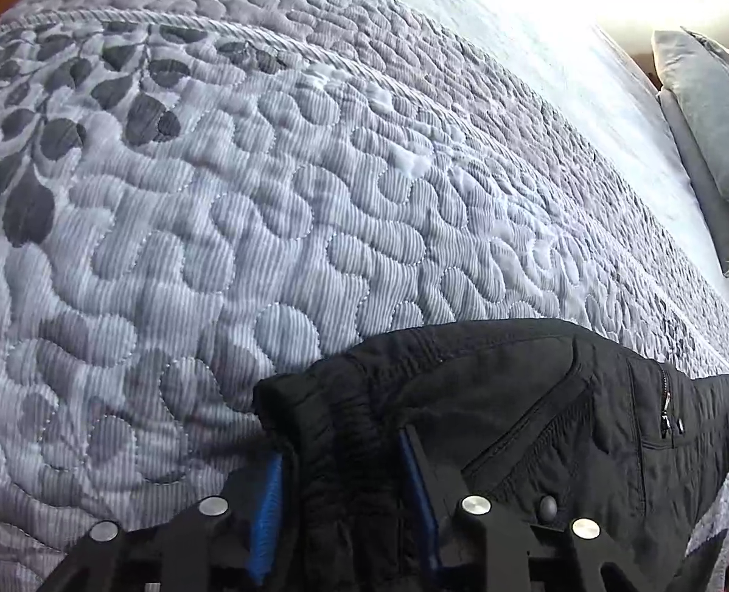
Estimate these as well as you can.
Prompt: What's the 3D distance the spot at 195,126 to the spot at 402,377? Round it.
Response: 5 inches

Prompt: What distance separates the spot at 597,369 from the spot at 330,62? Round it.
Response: 9 inches

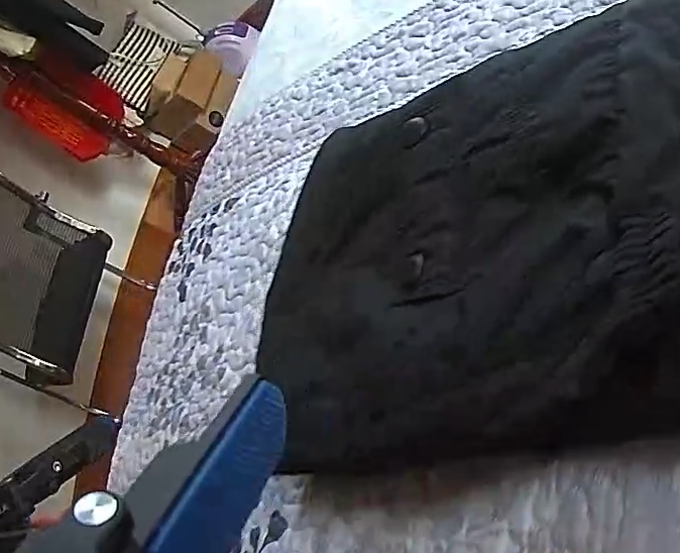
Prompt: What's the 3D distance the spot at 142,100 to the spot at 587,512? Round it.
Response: 95 inches

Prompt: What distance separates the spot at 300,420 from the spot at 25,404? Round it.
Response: 82 inches

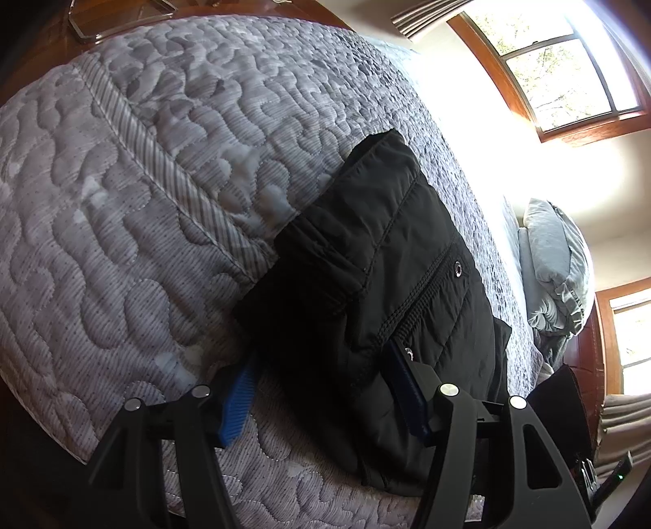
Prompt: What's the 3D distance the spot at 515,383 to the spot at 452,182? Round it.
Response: 26 inches

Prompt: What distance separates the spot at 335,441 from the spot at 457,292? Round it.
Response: 5 inches

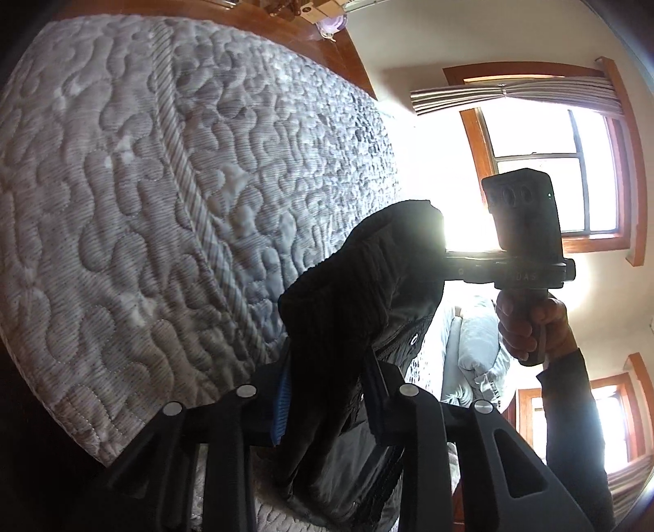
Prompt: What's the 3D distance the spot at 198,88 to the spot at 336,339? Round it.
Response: 8 inches

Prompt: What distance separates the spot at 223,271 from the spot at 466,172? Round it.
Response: 82 inches

